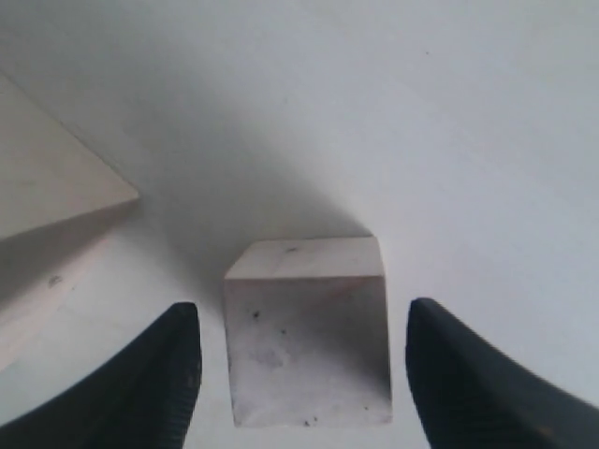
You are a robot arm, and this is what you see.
**Question:** Looking at this photo, what's the depth of point (41,94)? (Unit: centimetres) Just the number.
**Answer:** 15.4

**Question:** Looking at this photo, what's the depth of point (186,387)? (Unit: centimetres) Just the number.
**Answer:** 10.7

**Question:** Looking at this photo, what's the depth of point (499,196)? (Unit: centimetres) Just the number.
**Answer:** 14.0

**Question:** Looking at this photo, what's the depth of point (363,64)? (Unit: centimetres) Just the number.
**Answer:** 14.0

**Question:** Looking at this photo, what's the depth of point (577,245)? (Unit: centimetres) Just the number.
**Answer:** 14.0

**Question:** Looking at this photo, what's the depth of point (528,75)? (Unit: centimetres) Just the number.
**Answer:** 13.5

